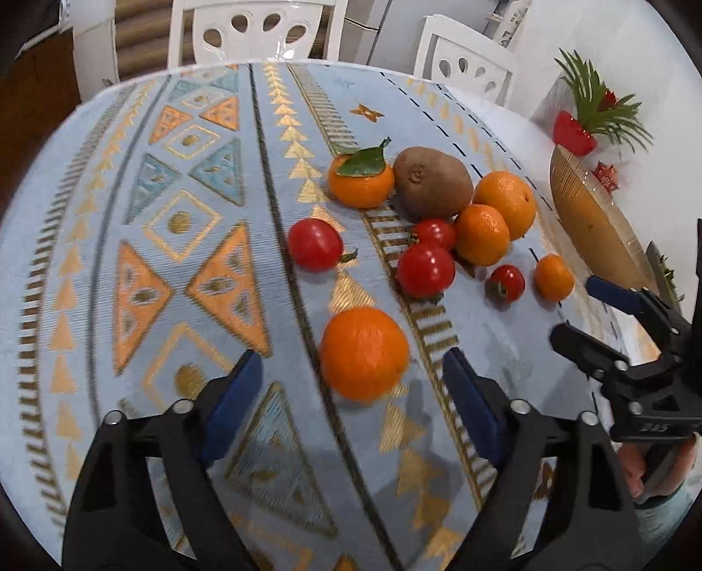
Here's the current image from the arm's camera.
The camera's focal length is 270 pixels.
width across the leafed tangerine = 4.4 centimeters.
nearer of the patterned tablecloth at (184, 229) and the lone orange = The lone orange.
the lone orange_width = 3.9 centimeters.
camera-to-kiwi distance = 16.4 centimeters.
